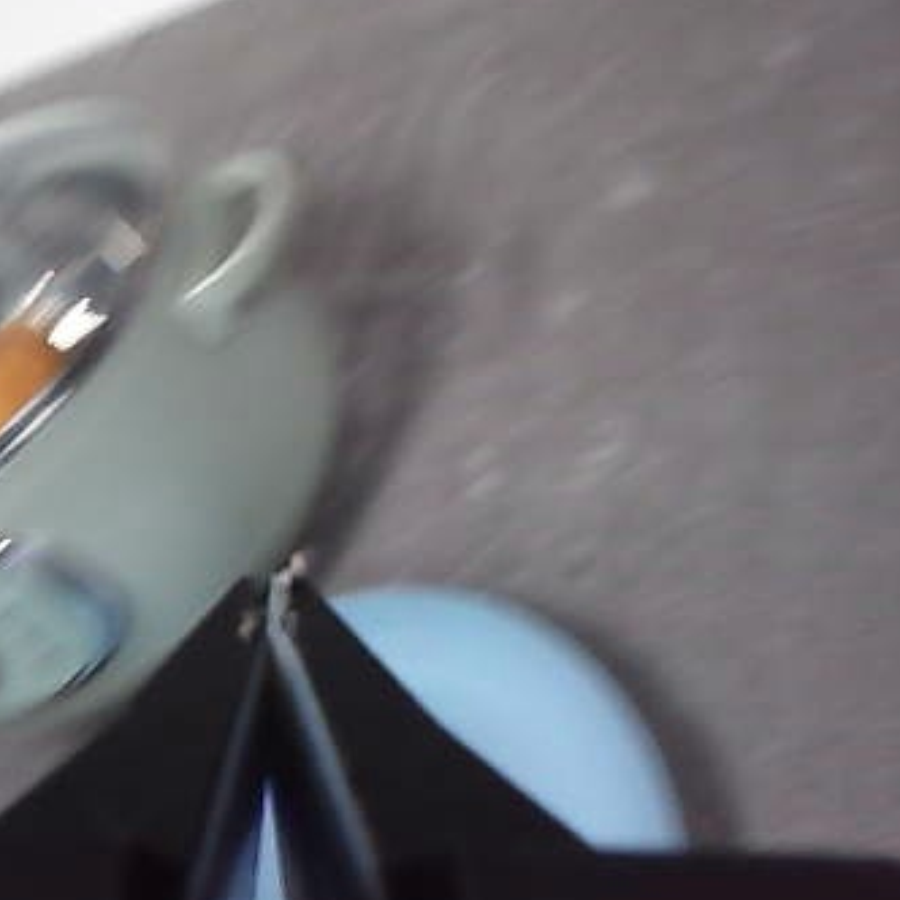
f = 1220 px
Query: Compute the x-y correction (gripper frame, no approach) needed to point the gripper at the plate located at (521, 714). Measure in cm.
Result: right by 7.6 cm, then down by 15.7 cm
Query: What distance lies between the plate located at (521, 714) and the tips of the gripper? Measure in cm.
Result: roughly 25.9 cm
